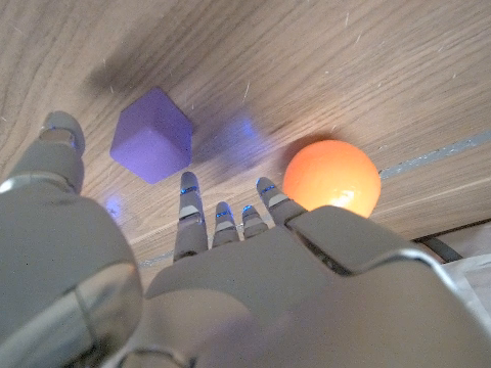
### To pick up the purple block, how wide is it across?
About 5.3 cm

